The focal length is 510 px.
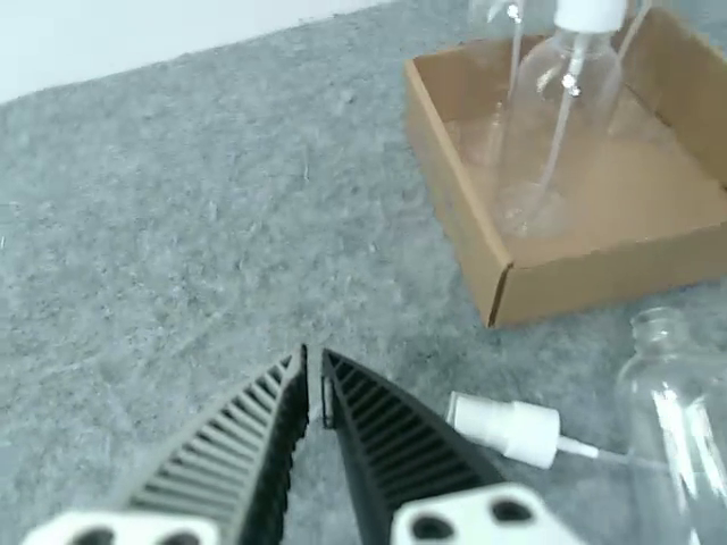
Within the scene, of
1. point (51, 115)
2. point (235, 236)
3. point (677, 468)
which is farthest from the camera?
point (51, 115)

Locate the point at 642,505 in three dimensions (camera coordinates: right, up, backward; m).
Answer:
(0.106, -0.087, -0.193)

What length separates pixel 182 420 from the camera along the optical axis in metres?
0.229

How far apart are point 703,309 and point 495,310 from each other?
0.099 m

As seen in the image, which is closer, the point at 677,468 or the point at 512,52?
the point at 677,468

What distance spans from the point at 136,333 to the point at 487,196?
0.200 metres

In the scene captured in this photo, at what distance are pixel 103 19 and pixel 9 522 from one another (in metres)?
0.336

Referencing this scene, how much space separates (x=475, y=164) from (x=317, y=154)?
0.098 m

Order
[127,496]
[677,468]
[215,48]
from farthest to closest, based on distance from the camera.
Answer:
[215,48], [677,468], [127,496]

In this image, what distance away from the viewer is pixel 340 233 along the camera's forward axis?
11.17 inches

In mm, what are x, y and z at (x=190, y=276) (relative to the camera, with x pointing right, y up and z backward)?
(-92, -1, -277)

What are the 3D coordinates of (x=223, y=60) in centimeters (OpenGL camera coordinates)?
(-10.7, 16.6, -39.9)

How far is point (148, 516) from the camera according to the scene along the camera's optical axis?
0.075 meters

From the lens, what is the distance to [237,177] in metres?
0.319

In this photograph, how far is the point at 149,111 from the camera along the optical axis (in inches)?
14.50

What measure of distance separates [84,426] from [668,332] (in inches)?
9.78

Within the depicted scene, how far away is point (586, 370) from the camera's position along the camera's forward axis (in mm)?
225

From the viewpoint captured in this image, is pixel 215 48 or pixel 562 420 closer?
pixel 562 420

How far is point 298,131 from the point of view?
1.115 ft

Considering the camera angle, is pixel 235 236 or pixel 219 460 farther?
pixel 235 236

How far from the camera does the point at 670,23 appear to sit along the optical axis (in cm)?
28.2

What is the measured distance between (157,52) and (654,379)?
1.324ft

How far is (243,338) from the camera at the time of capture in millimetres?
250
